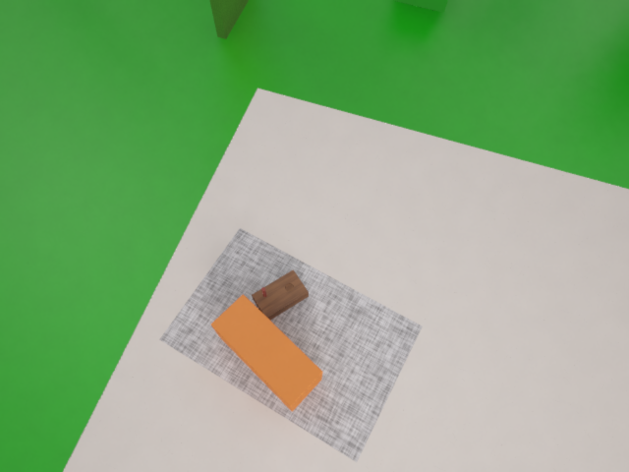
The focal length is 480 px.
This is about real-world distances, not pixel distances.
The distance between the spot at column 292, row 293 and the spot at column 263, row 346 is 0.12 m.
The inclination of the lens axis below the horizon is 64 degrees.
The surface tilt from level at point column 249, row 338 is 0 degrees.
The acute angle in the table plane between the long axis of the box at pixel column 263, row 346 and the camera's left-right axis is 44 degrees.
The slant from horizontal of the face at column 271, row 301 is 1 degree.
